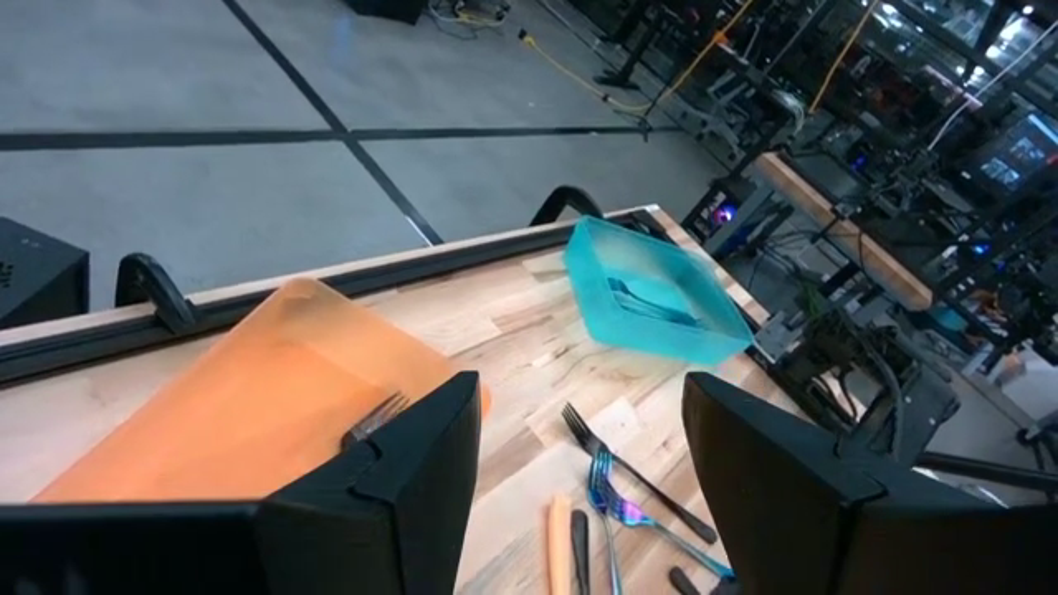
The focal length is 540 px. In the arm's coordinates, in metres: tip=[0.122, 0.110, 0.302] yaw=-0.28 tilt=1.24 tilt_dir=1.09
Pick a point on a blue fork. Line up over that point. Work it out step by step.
Blue fork: at (625, 511)
Going straight down, the gripper lands: below the picture
Gap right in the picture: about 0.265 m
Gap up in the picture: about 0.176 m
Picture right, in the arm's axes = (cos(yaw), sin(yaw)) = (cos(-0.28), sin(-0.28)) = (0.961, -0.276)
Picture up, in the arm's axes = (-sin(yaw), cos(yaw)) = (0.276, 0.961)
Move = gap right * picture right + gap up * picture up = 0.265 * (0.961, -0.276) + 0.176 * (0.276, 0.961) = (0.303, 0.096) m
New position = tip + move = (0.122, 0.110) + (0.303, 0.096) = (0.425, 0.206) m
Distance to move = sqrt(0.303^2 + 0.096^2) = 0.318 m
Lined up to begin with (within 0.02 m)? 0.318 >= 0.02, so no
